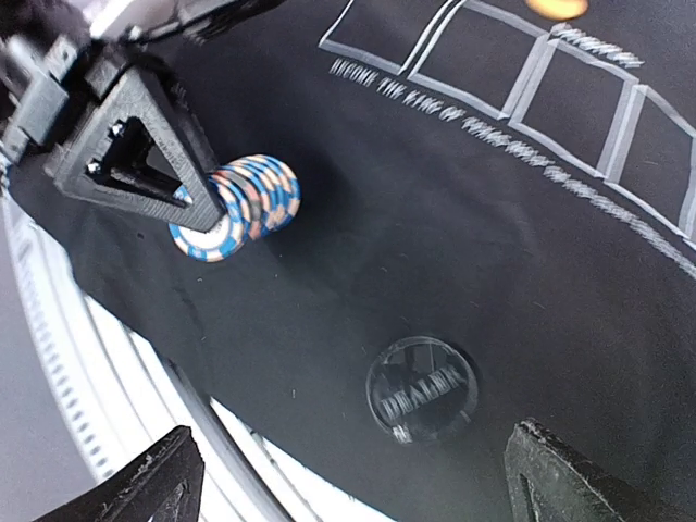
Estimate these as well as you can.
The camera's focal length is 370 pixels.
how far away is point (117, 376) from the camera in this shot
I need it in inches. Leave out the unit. 9.0
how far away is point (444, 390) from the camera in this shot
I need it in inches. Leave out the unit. 7.6
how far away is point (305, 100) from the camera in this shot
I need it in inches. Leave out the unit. 9.4
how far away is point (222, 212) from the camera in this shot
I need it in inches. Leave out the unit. 6.3
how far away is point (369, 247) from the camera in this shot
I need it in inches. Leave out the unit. 8.5
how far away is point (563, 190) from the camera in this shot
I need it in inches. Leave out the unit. 7.9
